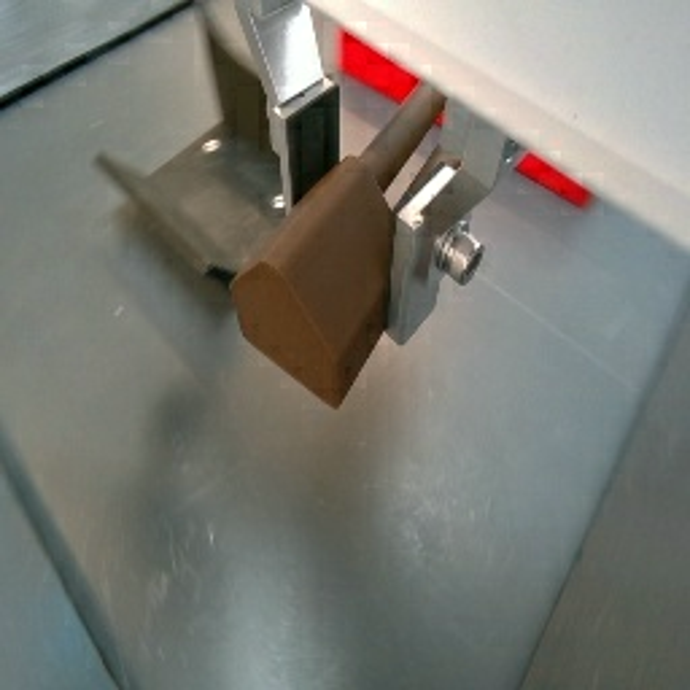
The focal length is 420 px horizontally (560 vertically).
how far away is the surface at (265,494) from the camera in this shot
Somewhere near 0.210m.
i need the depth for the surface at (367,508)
The camera is 0.205m from the surface at (367,508).
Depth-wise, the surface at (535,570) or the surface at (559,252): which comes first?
That would be the surface at (535,570).
